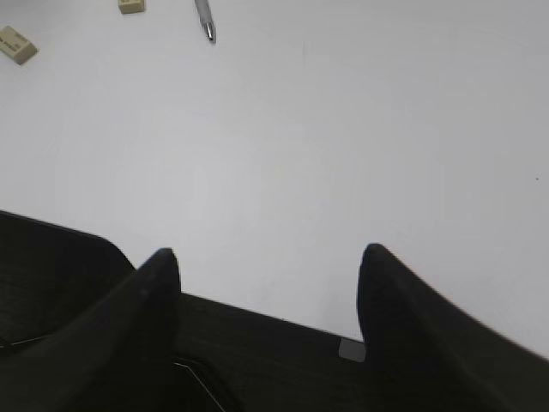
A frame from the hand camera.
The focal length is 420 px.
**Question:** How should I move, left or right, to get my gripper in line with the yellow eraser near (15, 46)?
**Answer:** Left.

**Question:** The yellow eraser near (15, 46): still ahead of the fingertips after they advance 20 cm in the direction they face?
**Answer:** Yes.

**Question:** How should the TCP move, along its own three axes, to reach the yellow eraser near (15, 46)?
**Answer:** 21.8 cm left, 3.4 cm up, 29.6 cm forward.

